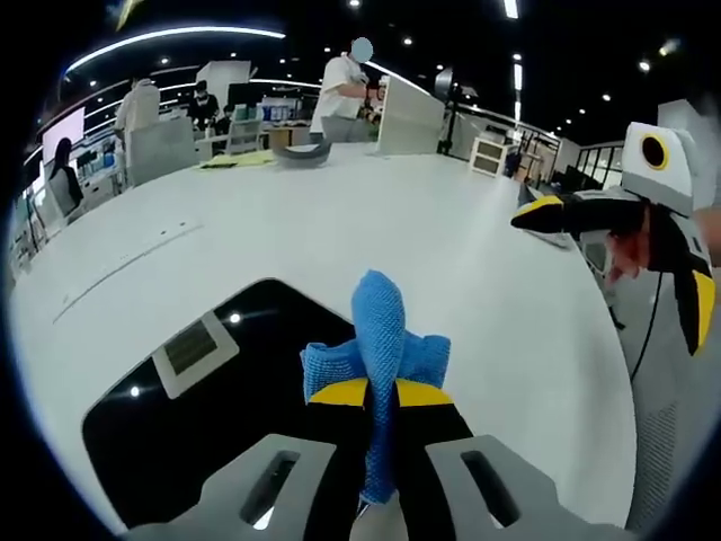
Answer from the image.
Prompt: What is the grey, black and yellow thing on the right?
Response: It is a hand-held gripper with black, yellow-tipped jaws.

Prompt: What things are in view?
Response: A blue cloth held in a gripper, a glossy black panel on a white table, another gripper held by a hand, and people at desks in the background.

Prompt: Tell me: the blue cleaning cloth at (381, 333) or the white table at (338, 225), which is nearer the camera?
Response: The blue cleaning cloth.

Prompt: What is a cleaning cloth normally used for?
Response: Wiping surfaces clean.

